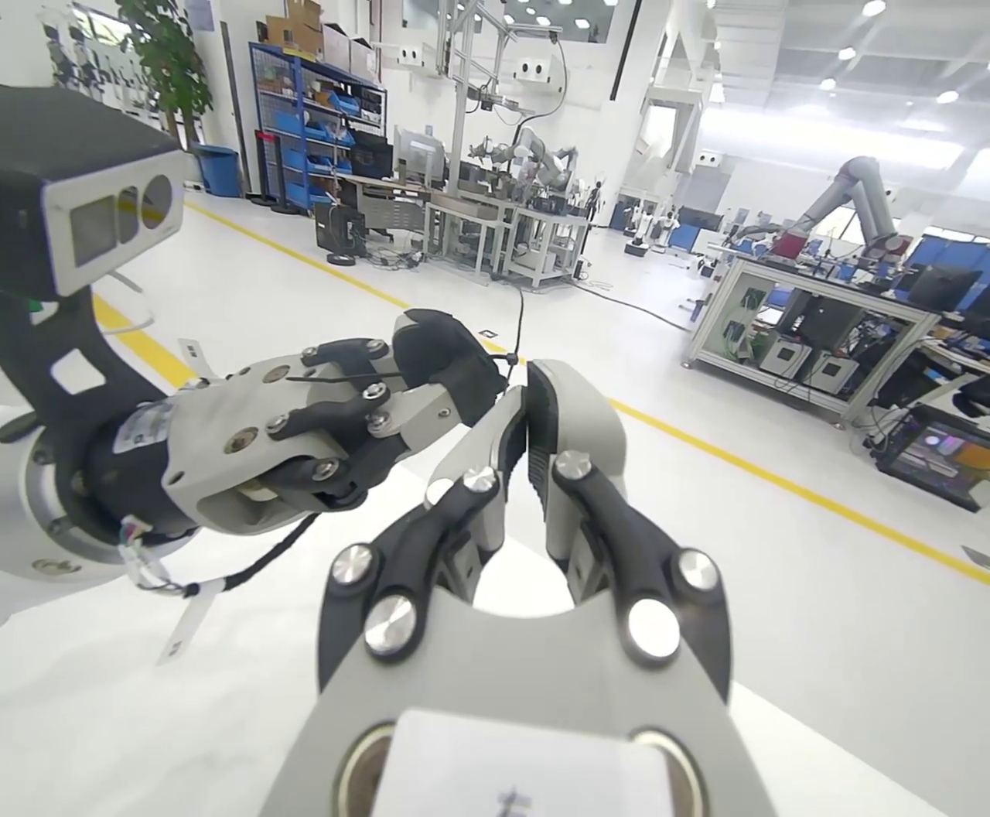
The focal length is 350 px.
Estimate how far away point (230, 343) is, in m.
1.899
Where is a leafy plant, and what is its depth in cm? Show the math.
Position in the image: (159, 35)
Edge pixels: (148, 75), (198, 55)
Apparent size = sqrt((198 - 148)^2 + (75 - 55)^2) = 54 px
Actual size: about 63.7 cm
Depth = focal length * actual size / apparent size = 350 * 63.7 / 54 = 412.9 cm
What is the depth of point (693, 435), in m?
2.089
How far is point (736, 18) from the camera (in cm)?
516.6
